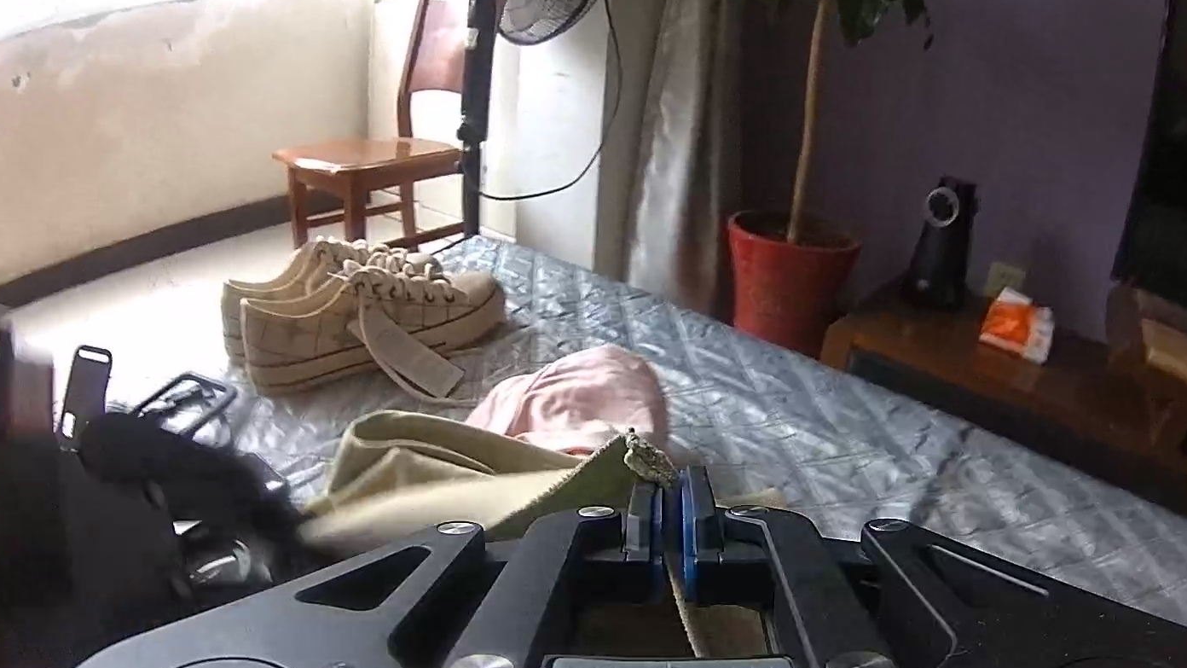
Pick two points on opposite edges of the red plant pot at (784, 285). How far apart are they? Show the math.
Physical span ≈ 18.9 cm
Opposite edges: (732, 258), (835, 297)
Span in the image = √((835 - 732)² + (297 - 258)²) = 110 px
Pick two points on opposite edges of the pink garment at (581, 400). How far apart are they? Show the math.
Physical span ≈ 14.0 cm
Opposite edges: (473, 410), (663, 394)
Span in the image = √((663 - 473)² + (410 - 394)²) = 191 px
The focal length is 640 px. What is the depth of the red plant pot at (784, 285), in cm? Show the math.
Depth = focal length · physical span / span in the image = 640 · 18.9 / 110 = 110.0 cm
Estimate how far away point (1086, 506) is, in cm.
41.3
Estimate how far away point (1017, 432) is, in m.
0.831
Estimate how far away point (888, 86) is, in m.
1.188
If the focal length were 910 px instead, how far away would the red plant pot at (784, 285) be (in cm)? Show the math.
Depth = focal length · physical span / span in the image = 910 · 18.9 / 110 = 156.4 cm
